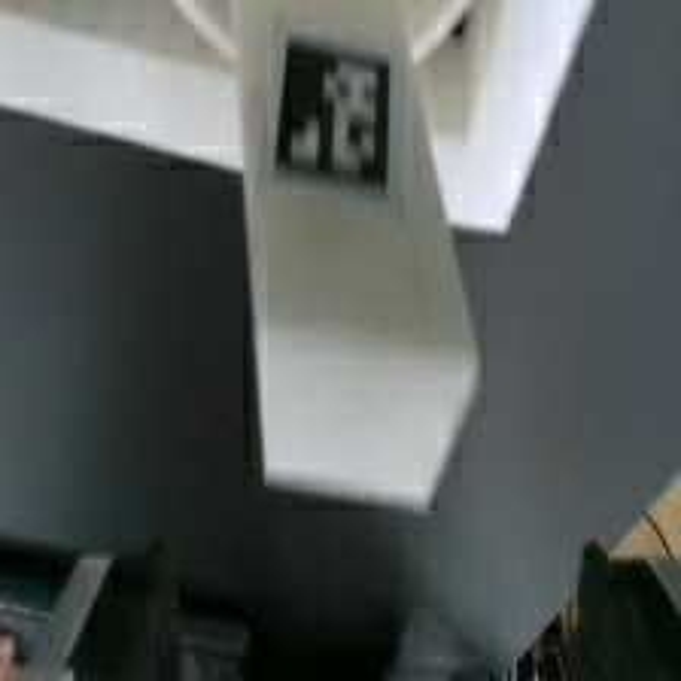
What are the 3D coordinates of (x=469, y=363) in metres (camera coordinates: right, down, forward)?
(0.019, 0.002, 0.074)

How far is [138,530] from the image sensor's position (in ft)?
1.229

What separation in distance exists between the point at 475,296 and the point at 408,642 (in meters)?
0.276

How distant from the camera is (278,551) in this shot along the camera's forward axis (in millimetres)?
372

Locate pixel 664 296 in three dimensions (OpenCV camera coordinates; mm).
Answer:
(140, -10, 212)

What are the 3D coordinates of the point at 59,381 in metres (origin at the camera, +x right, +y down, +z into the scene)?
(-0.169, 0.015, 0.285)

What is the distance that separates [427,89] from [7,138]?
0.571 feet

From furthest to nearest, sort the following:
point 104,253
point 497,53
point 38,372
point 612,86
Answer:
1. point 38,372
2. point 104,253
3. point 612,86
4. point 497,53

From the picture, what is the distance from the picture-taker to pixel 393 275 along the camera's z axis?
3.03 inches

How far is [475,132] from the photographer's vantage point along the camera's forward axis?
5.61 inches

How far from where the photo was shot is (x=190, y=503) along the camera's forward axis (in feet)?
1.130

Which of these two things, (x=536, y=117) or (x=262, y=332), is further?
(x=536, y=117)

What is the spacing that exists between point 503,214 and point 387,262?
9.3 cm

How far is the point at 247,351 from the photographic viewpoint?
25.5 centimetres

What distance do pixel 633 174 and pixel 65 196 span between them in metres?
0.235

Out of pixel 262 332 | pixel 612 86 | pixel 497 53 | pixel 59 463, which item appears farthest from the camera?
pixel 59 463

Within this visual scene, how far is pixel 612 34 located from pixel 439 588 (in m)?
0.278

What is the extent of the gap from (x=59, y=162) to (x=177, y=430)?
0.122 meters

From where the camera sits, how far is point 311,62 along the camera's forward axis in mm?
92

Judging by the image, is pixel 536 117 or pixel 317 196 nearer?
pixel 317 196

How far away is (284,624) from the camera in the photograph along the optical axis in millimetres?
446

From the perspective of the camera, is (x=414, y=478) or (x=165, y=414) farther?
(x=165, y=414)

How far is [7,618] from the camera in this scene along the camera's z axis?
435 millimetres
